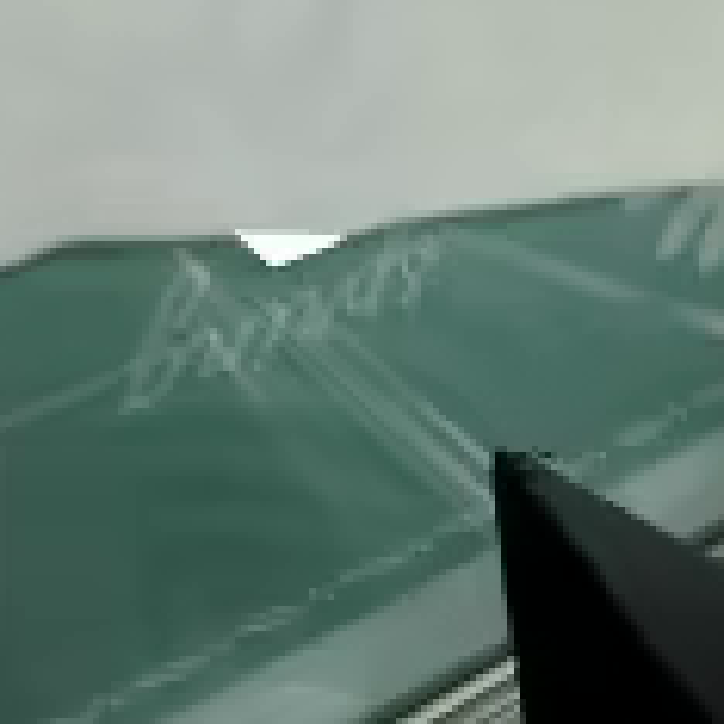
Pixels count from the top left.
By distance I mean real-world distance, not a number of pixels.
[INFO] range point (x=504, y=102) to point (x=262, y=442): 115 millimeters
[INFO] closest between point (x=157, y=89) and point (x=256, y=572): Point (x=157, y=89)
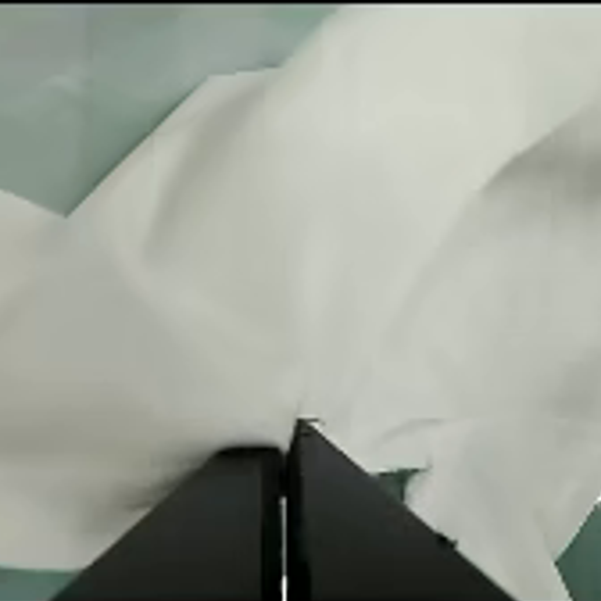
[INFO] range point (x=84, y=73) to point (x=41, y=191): 44 millimeters
